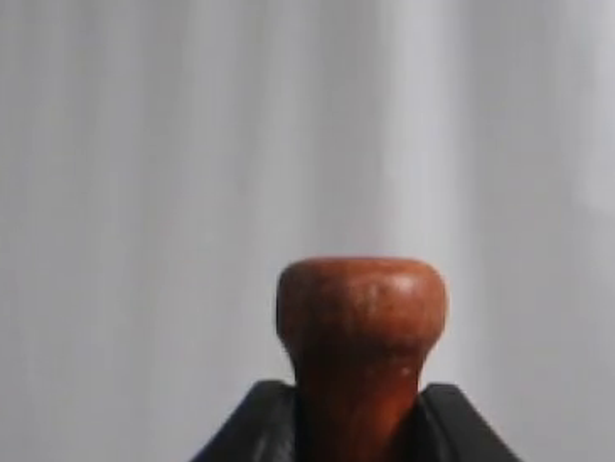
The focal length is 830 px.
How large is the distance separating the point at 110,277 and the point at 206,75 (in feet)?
0.703

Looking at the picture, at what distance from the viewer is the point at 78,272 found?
2.736 ft

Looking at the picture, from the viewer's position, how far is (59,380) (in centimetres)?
83.6

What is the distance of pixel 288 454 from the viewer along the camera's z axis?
3.64 inches

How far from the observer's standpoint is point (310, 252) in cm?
67.0

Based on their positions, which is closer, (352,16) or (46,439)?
(352,16)

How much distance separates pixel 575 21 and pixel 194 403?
0.437 m

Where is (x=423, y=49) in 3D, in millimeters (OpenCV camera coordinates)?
(88, -137, 628)

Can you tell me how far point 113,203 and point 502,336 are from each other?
41.1 centimetres

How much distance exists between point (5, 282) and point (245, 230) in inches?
13.22

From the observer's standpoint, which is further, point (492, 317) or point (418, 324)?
point (492, 317)

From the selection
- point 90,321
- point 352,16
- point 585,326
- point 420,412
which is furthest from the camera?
point 90,321

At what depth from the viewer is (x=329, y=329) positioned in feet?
0.355

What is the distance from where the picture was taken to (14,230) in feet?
2.970

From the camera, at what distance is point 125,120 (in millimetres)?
813

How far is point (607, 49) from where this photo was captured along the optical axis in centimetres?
55.6

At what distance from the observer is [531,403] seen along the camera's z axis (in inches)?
22.21

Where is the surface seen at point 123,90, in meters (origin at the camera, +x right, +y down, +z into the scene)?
(-0.177, -0.136, 0.819)

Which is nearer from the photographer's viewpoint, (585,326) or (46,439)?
(585,326)

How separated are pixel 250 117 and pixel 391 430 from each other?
2.084 feet

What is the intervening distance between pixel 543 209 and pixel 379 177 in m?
0.130

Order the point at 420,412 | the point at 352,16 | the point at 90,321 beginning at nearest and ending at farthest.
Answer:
the point at 420,412 < the point at 352,16 < the point at 90,321

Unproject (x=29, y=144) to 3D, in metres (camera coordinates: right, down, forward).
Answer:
(-0.294, -0.092, 0.903)
